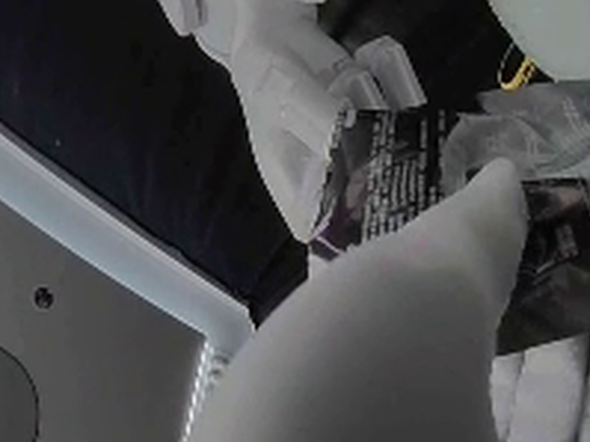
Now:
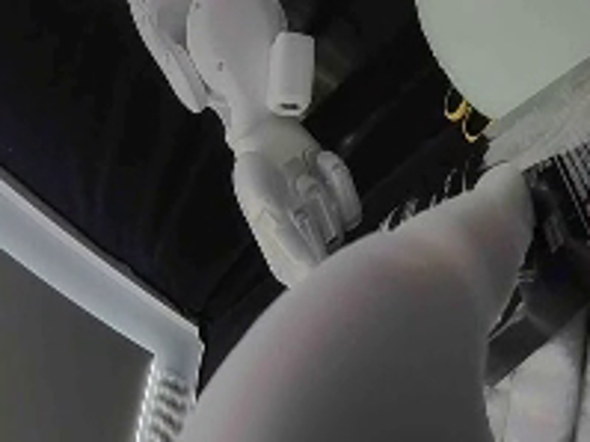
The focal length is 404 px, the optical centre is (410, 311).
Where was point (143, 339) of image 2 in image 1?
[195, 321]
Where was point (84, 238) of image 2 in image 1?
[134, 225]
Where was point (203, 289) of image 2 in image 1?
[253, 271]
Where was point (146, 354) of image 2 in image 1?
[198, 335]
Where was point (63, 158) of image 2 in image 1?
[111, 148]
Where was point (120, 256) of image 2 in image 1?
[170, 240]
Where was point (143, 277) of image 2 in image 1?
[194, 260]
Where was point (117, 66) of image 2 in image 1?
[159, 54]
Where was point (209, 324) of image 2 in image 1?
[258, 306]
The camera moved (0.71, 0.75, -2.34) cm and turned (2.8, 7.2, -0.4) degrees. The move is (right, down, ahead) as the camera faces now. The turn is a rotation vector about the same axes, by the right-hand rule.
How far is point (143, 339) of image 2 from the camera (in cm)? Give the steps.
Same point in image 1: (195, 321)
Lens distortion: too large to triangulate
Estimated depth: about 149.3 cm
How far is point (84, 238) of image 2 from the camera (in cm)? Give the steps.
Same point in image 1: (134, 225)
Lens distortion: too large to triangulate
Estimated depth: about 139.2 cm
